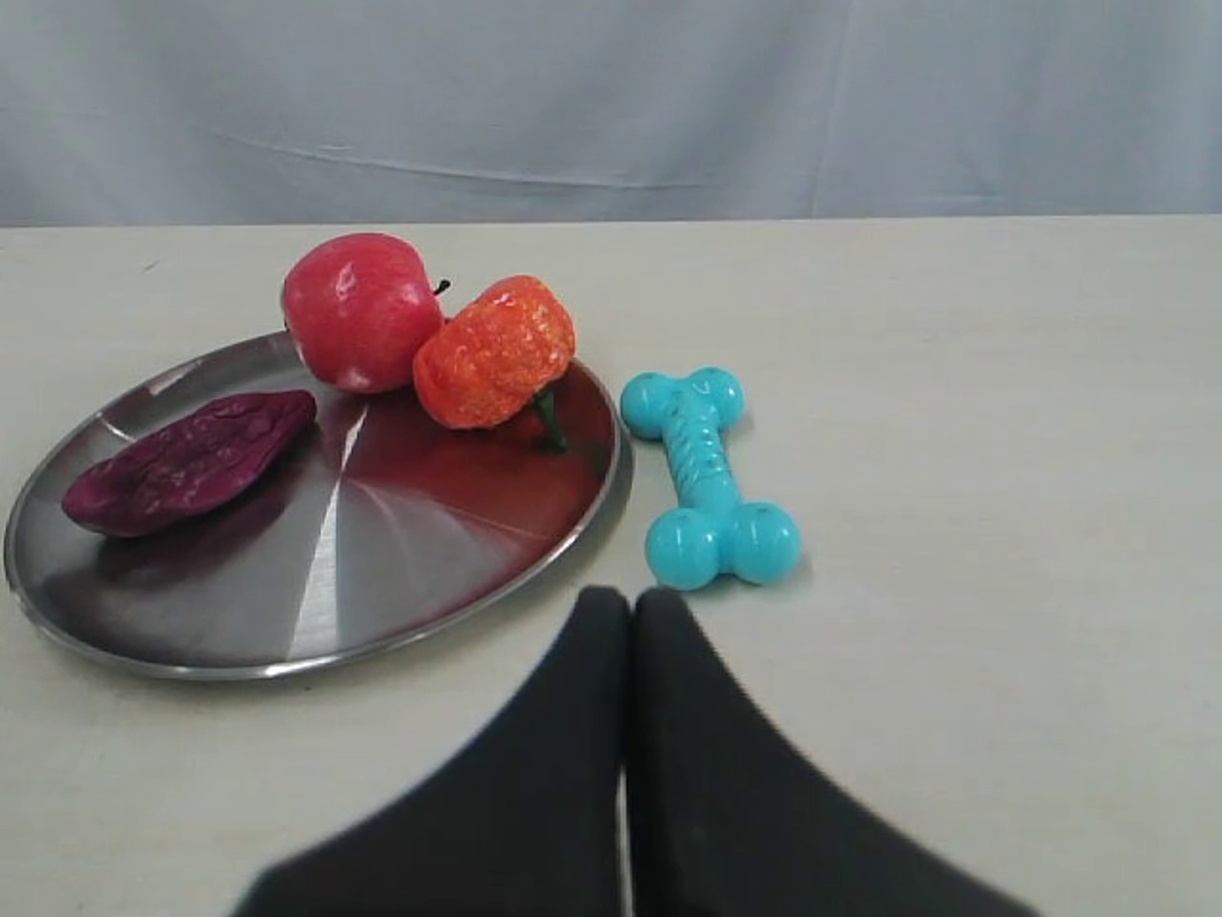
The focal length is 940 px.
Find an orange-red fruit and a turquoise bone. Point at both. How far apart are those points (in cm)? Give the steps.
Orange-red fruit: pixel (493, 352), depth ≈ 43.6 cm
Turquoise bone: pixel (705, 476), depth ≈ 38.9 cm
Offset across the image ≈ 10.8 cm
Depth offset = 43.6 - 38.9 = 4.7 cm
Straight-line distance = sqrt(offset across the image^2 + depth offset^2) = sqrt(10.8^2 + 4.7^2) = 11.8 cm
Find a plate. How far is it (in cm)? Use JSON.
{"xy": [289, 595], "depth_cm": 38.0}
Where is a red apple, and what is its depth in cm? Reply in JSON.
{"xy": [359, 312], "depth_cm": 46.0}
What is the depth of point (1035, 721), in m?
0.315
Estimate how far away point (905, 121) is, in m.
0.971
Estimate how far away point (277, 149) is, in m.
1.029
